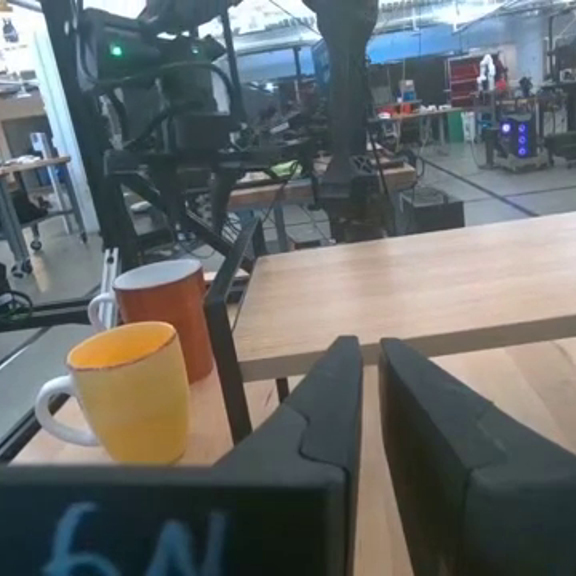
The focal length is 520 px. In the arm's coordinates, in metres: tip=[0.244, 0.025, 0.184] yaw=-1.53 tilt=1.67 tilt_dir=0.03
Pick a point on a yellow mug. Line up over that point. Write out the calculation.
Yellow mug: at (127, 383)
Going straight down, the gripper lands at: (387, 574)
Error right in the picture ≈ -0.164 m
Error up in the picture ≈ 0.248 m
Picture right, in the arm's axes = (cos(yaw), sin(yaw)) = (cos(-1.53), sin(-1.53)) = (0.041, -0.999)
Picture up, in the arm's axes = (-sin(yaw), cos(yaw)) = (0.999, 0.041)
Move = error right · picture right + error up · picture up = -0.164 · (0.041, -0.999) + 0.248 · (0.999, 0.041) = (0.241, 0.174) m
New position = tip + move = (0.244, 0.025) + (0.241, 0.174) = (0.485, 0.199) m
Length of the move = √(0.241² + 0.174²) = 0.297 m
Lined up before moving (within 0.02 m)? 0.297 ≥ 0.02, so no
